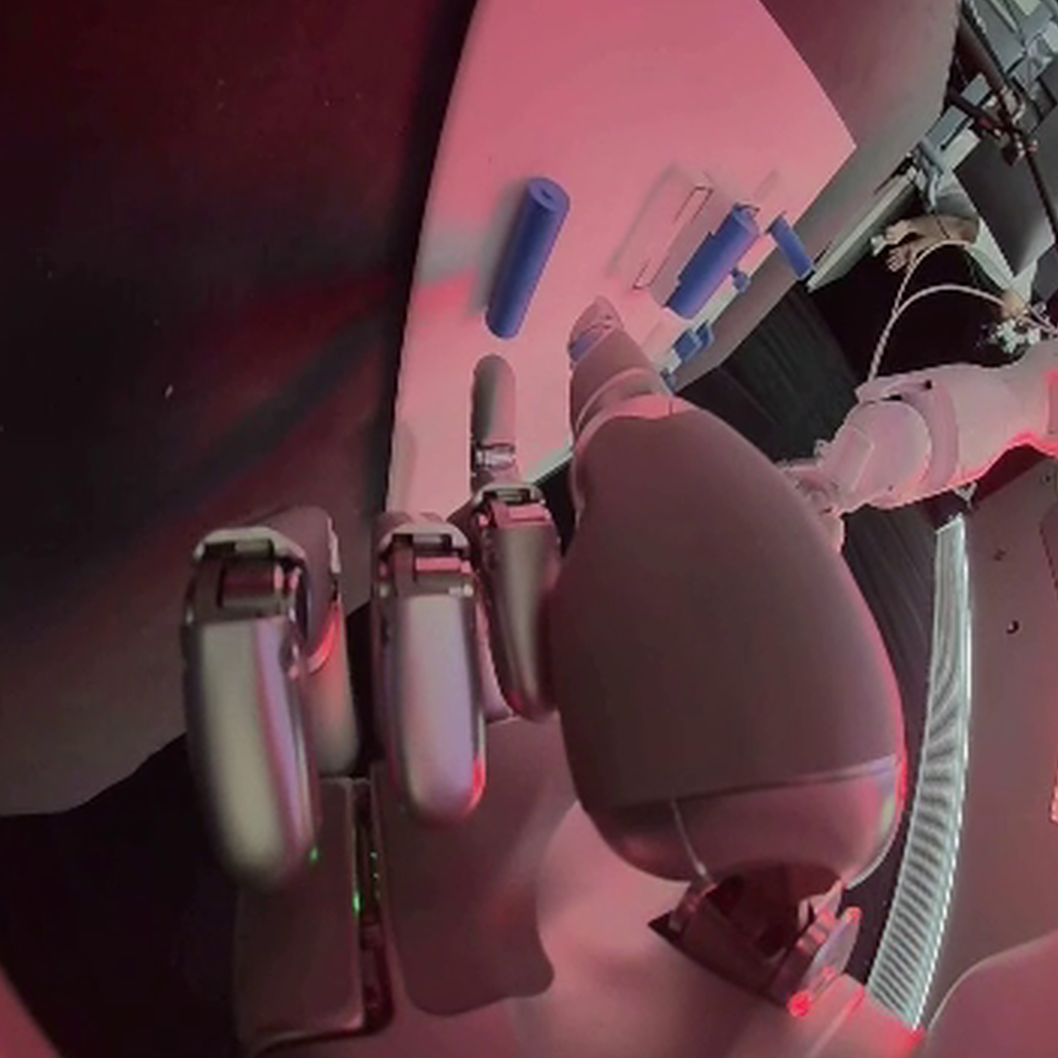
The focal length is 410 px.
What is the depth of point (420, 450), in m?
0.199
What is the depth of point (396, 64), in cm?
6.5
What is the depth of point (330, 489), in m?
0.170
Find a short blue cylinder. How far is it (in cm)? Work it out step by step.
Position in the image: (541, 218)
Edge pixels: (499, 337), (552, 183)
Apparent span = √((552 − 499)² + (337 − 183)²) = 163 px
True span ≈ 4.8 cm
Distance from the camera = focal length × true span / apparent span = 410 × 4.8 / 163 = 12.1 cm
